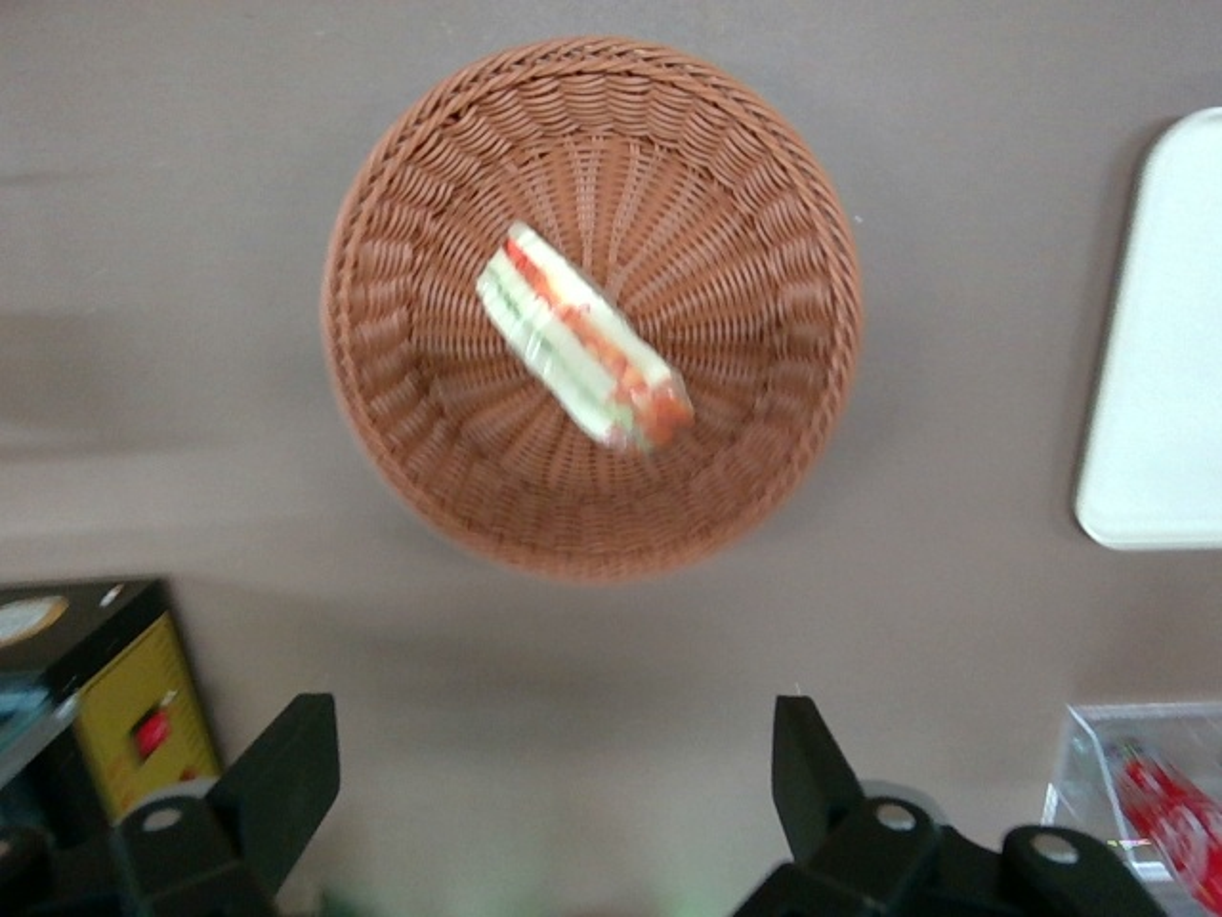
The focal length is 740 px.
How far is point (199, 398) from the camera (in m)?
0.474
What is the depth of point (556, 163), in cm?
41.8
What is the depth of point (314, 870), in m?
0.608
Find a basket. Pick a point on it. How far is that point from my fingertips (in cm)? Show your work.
Where the fingertips would meet: at (561, 705), depth ≈ 16.3 cm
Basket: at (652, 167), depth ≈ 41.8 cm
Forward = object depth − fingertip depth = 41.8 − 16.3 = 25.5 cm
Right of the fingertips ≈ 3.2 cm
Down from the fingertips ≈ -22.3 cm
Straight-line distance = √(forward² + right² + down²) = √(25.5² + 3.2² + (-22.3)²) = 34.0 cm
